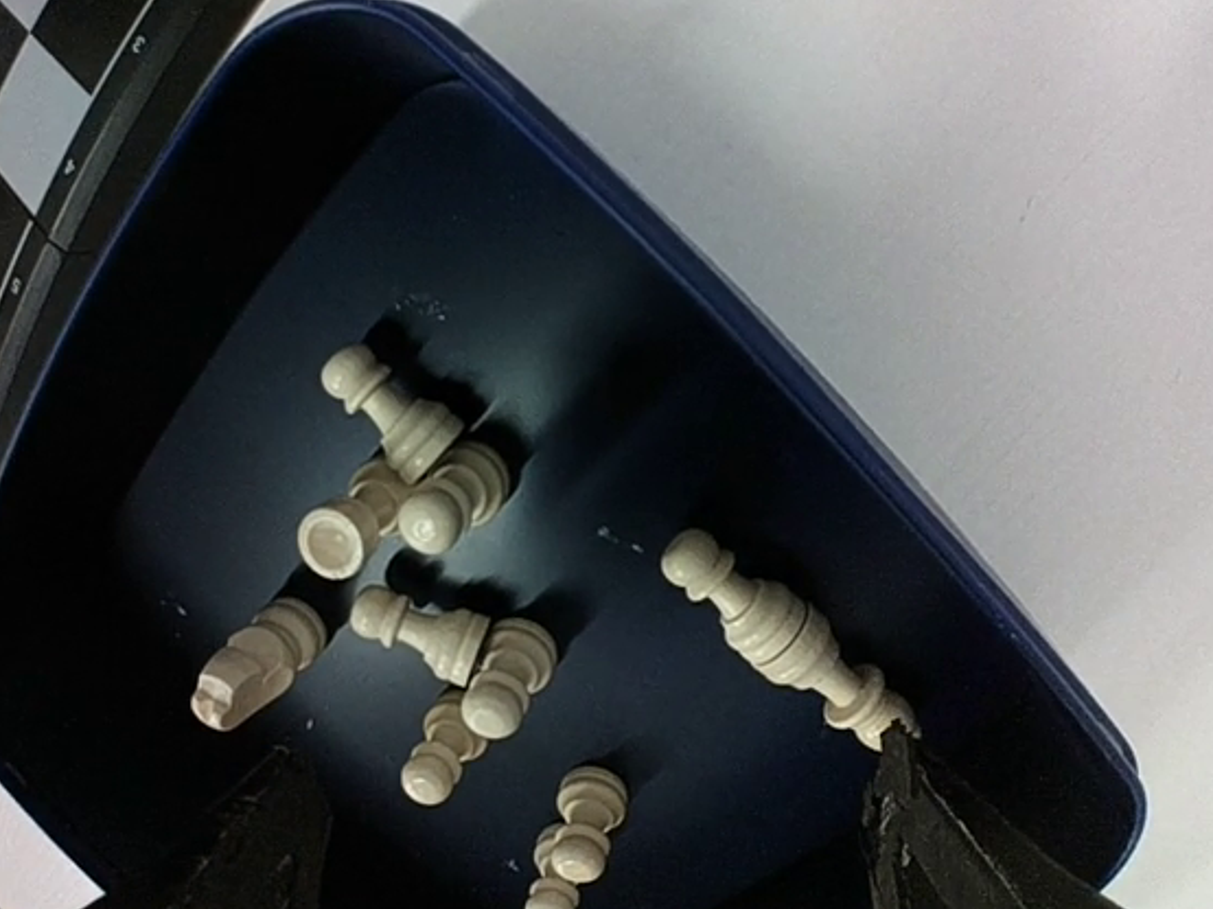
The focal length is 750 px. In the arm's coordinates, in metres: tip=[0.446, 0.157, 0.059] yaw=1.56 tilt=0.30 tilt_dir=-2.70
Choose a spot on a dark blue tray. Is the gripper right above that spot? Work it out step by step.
Dark blue tray: pixel (633, 434)
Going straight down, the gripper lands at: (628, 612)
Offset right in the picture ~ 0.002 m
Offset up in the picture ~ 0.037 m
Picture right, in the arm's axes = (cos(yaw), sin(yaw)) = (cos(1.56), sin(1.56)) = (0.011, 1.000)
Picture up, in the arm's axes = (-sin(yaw), cos(yaw)) = (-1.000, 0.011)
Move = offset right * picture right + offset up * picture up = 0.002 * (0.011, 1.000) + 0.037 * (-1.000, 0.011) = (-0.037, 0.002) m
Target = tip + move = (0.446, 0.157) + (-0.037, 0.002) = (0.409, 0.159) m
Distance to move = sqrt((-0.037)**2 + 0.002**2) = 0.037 m
Lined up (within 0.02 m)? 0.037 >= 0.02, so no
